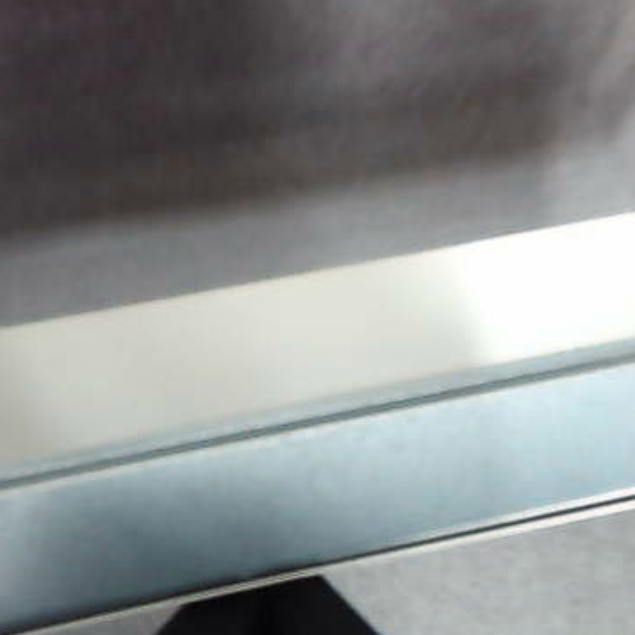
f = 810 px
1. I'd like to know the vertical offset, gripper frame, from my fingers' line to the cream handle bar.
Up: 1.2 inches.
2. How far is the cream handle bar beyond where the jaws currently end, along the gripper axis?
Roughly 0.9 inches.
3. How far do I shift left or right to line up with the cream handle bar?
Left: 0.4 inches.
